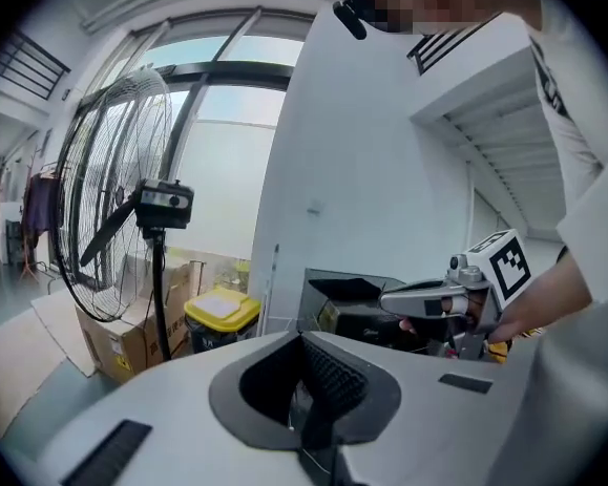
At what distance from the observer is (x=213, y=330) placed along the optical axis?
63.8 cm

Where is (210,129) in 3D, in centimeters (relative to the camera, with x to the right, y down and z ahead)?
(-84.4, -105.4, 117.3)

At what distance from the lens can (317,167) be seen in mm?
1049

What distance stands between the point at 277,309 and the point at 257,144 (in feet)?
4.494

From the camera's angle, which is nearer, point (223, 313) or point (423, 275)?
point (223, 313)

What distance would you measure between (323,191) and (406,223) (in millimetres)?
767

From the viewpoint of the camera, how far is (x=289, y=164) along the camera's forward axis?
101.7cm

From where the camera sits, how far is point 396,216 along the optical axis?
46.68 inches

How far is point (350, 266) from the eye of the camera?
1142mm

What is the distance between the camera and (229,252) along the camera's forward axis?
4.153ft

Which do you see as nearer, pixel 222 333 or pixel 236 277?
pixel 222 333

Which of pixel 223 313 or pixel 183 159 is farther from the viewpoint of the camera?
pixel 183 159

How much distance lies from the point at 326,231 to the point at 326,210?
0.475 ft

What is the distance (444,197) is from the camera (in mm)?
1297

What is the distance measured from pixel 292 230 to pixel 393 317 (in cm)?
80.2

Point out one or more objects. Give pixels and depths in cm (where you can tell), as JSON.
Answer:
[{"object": "tall fan", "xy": [116, 193]}, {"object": "yellow-lidded bin", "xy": [218, 305], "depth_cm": 77.2}]

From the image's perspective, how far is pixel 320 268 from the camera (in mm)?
1104

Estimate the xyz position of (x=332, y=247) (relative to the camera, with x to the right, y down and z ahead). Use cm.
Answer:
(20.0, 2.9, 110.8)
